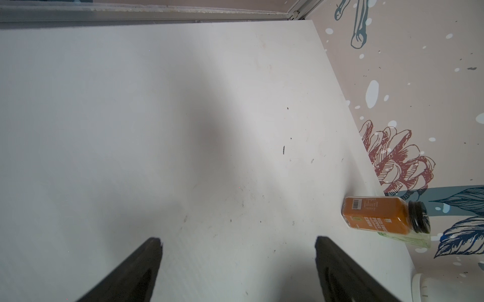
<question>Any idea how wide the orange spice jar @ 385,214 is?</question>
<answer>5.4 cm</answer>
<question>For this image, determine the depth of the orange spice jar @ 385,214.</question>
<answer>26.7 cm</answer>
